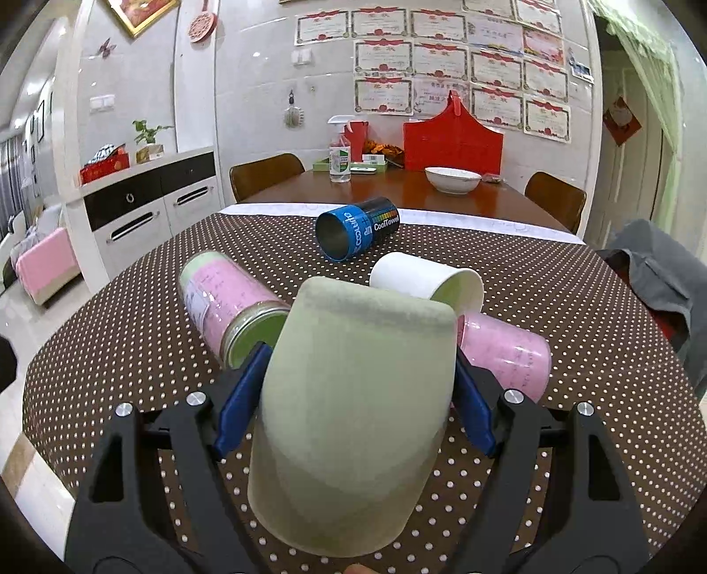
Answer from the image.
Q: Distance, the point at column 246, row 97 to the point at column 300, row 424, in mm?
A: 1603 mm
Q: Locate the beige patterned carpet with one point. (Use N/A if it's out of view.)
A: N/A
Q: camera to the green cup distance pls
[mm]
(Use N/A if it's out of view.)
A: 84 mm
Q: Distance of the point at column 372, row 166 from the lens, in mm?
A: 1004 mm
